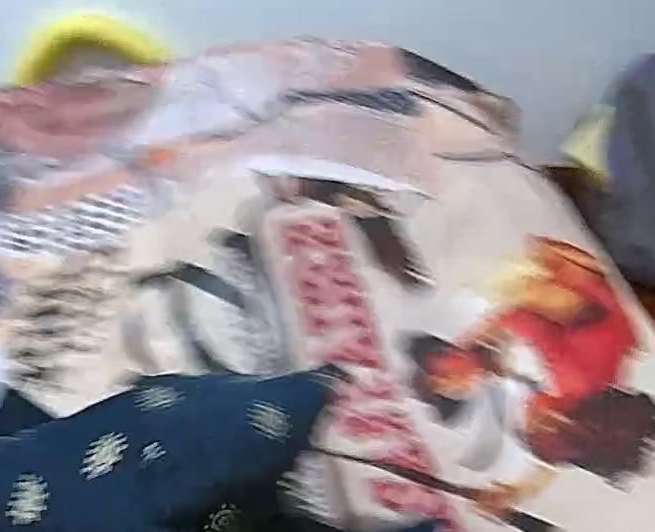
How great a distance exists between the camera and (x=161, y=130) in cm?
51.7

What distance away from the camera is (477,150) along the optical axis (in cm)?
47.6

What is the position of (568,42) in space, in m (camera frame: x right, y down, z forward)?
(0.547, -0.496, 1.210)

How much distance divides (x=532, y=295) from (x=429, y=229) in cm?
7.9

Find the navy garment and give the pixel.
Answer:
(50, 512)

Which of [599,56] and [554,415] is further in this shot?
[599,56]

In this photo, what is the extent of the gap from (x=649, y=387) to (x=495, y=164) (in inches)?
8.08

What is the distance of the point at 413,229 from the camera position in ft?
1.317

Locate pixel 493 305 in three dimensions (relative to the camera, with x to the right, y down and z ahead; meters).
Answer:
(0.102, 0.020, 0.368)

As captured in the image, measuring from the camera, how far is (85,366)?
33.7 centimetres

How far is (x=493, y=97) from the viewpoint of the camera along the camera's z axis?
62.9cm

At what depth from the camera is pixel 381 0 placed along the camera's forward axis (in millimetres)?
1166

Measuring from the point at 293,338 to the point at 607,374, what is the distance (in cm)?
18.7

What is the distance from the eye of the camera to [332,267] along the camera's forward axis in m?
0.374

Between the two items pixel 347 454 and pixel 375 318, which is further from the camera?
pixel 375 318

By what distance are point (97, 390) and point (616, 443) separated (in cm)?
28.8

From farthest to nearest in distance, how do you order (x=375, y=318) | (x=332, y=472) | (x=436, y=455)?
(x=375, y=318) → (x=436, y=455) → (x=332, y=472)

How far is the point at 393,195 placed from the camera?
16.40 inches
